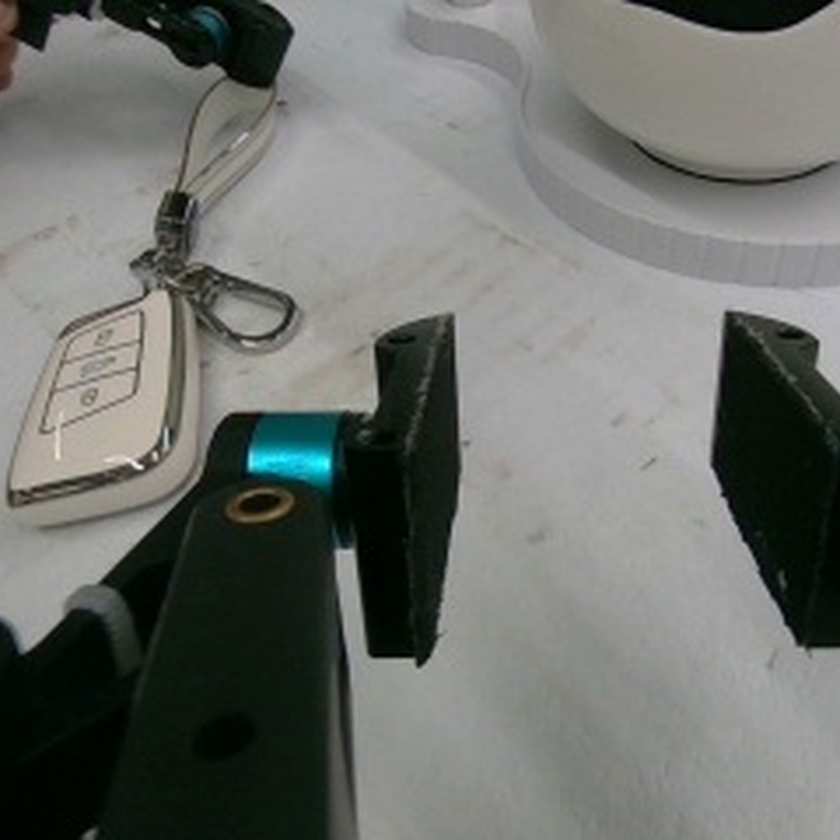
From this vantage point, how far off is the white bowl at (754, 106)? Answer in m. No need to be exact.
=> 0.19 meters.
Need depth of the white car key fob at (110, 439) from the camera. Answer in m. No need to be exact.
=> 0.18 meters.
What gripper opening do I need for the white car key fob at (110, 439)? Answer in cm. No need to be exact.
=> 4 centimeters.
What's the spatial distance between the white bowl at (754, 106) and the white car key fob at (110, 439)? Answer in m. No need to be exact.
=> 0.18 meters.
